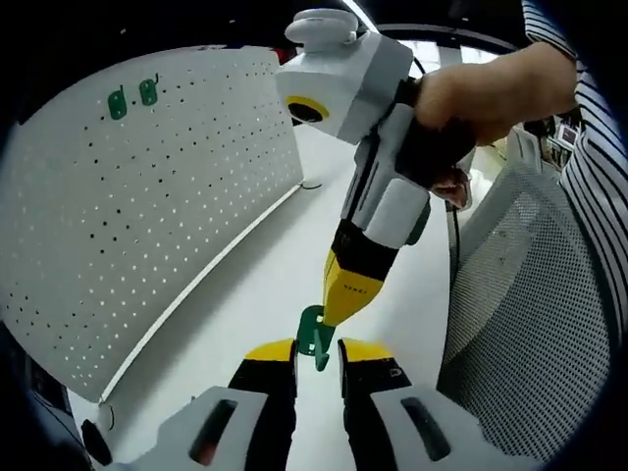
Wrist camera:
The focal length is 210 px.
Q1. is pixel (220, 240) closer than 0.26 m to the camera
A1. nope

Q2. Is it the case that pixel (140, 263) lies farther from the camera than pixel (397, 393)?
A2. yep

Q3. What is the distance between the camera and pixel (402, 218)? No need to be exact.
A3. 0.08 m

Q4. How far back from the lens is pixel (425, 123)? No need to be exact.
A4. 0.08 m

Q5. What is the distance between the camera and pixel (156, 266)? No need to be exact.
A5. 0.24 m

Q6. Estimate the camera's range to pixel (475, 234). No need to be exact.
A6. 0.23 m

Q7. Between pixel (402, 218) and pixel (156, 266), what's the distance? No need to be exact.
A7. 0.32 m

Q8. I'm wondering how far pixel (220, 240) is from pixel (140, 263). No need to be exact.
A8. 0.16 m

